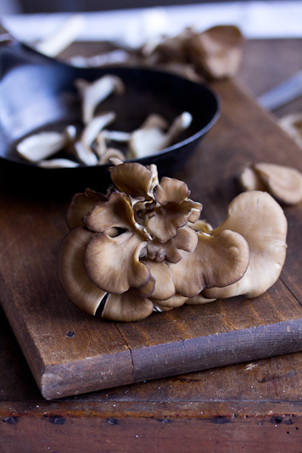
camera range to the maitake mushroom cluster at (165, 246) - 0.457 m
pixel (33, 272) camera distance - 0.524 m
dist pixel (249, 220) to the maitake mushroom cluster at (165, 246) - 0.067 m
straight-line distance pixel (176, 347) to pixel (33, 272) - 0.120 m
